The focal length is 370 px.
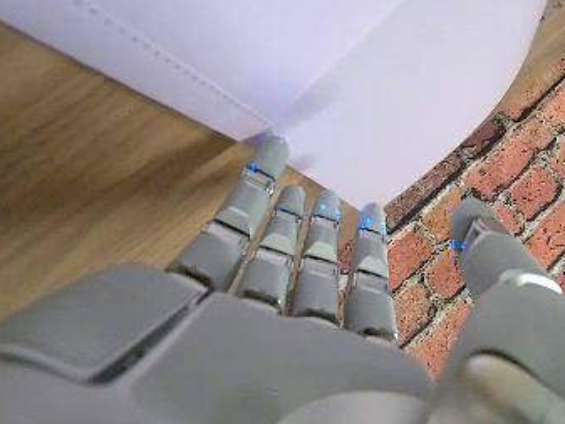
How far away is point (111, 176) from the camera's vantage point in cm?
17.0

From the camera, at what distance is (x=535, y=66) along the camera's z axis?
51.3 centimetres

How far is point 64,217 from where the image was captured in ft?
0.57

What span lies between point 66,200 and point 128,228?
0.139 feet

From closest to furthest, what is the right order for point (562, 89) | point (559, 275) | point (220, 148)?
point (220, 148) < point (559, 275) < point (562, 89)

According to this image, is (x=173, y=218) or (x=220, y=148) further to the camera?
(x=173, y=218)

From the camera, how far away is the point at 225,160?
0.21 metres

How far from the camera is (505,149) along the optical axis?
597mm

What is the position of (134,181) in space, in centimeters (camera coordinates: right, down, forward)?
(-6.0, -1.1, 18.0)

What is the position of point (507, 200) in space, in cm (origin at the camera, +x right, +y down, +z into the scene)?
(38.1, -2.0, 57.4)

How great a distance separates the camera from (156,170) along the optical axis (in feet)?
0.60

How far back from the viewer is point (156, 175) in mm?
185

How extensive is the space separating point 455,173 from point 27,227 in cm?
59.1

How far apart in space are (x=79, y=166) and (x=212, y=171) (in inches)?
2.51

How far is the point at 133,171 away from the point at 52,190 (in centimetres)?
2.7

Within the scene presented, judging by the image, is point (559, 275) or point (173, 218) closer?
point (173, 218)

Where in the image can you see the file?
(243,0)

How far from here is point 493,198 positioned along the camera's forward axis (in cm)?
58.0
